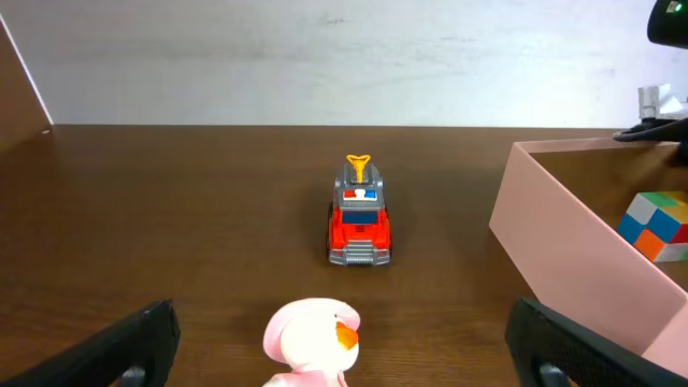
Which would survive longer if the image were gradually cropped from the right: the small multicoloured cube at <653, 226> or the pink duck toy? Answer: the pink duck toy
Seen from the camera, would moving rightward make the gripper's sideways miss of the small multicoloured cube at <653, 226> worse? Answer: no
Suppose a radar at the camera lens pinged once. Would the echo off the pink duck toy arrive before the echo off the small multicoloured cube at <653, 226>? Answer: yes
A helper must lay a rope straight from the camera to one object. Which requires the shortest rope, the small multicoloured cube at <653, 226> or the pink duck toy? Answer: the pink duck toy
Would a line sliding down from the top of the photo reach the pink duck toy before the red toy fire truck? Answer: no
